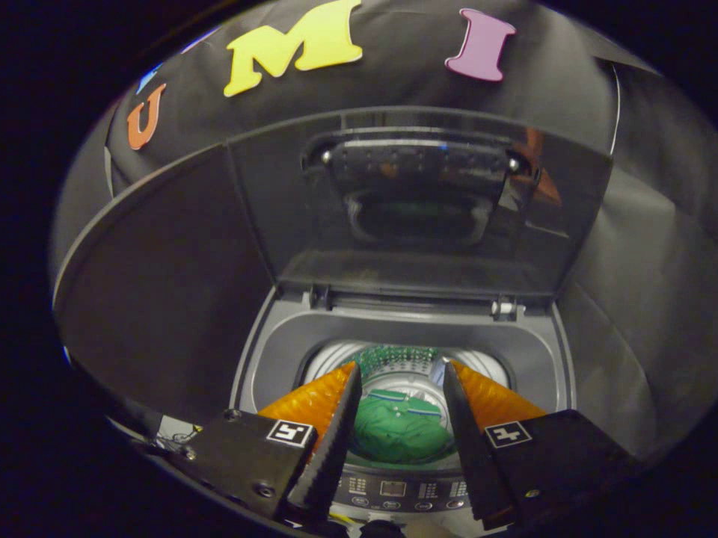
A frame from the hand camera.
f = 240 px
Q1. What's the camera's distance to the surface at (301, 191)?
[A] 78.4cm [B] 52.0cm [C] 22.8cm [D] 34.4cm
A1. C

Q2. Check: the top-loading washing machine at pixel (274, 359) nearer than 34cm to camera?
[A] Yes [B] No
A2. A

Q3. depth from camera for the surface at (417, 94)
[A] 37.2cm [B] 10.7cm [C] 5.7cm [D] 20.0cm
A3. A

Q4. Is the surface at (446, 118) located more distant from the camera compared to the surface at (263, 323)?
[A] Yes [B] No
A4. B

